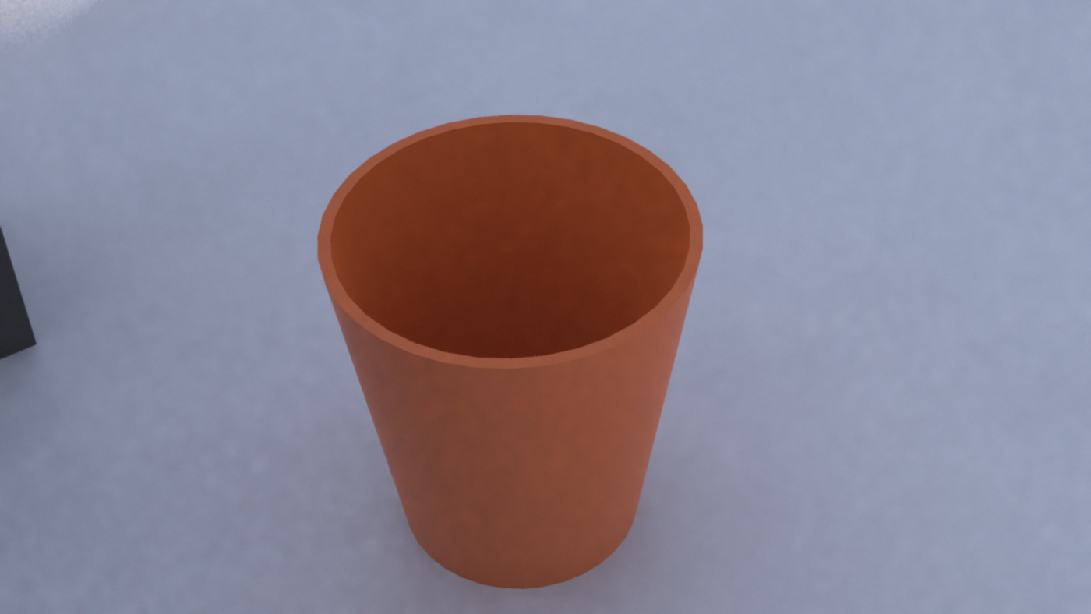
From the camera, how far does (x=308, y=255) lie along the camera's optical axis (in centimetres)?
53.4

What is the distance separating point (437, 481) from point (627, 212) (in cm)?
8.1

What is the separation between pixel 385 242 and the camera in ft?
1.408

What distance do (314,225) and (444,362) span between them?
0.186 m

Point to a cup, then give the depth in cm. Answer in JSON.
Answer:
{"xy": [513, 284], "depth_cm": 45.7}

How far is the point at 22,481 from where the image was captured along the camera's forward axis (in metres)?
0.470

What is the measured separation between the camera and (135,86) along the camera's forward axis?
0.600 m

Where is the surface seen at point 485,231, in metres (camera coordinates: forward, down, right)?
(0.446, -0.019, -0.015)

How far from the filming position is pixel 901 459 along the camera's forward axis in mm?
470

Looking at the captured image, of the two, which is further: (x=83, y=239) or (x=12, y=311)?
(x=83, y=239)

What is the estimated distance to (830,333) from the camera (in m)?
0.505

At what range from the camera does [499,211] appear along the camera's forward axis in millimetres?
444

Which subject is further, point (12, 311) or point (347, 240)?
point (12, 311)

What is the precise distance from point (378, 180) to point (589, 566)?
0.366 feet

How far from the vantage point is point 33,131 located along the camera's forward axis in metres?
0.582

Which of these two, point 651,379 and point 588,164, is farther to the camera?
point 588,164

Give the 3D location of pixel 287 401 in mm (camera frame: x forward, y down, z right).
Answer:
(489, 27, -72)

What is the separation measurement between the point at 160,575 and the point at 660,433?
13.8 centimetres
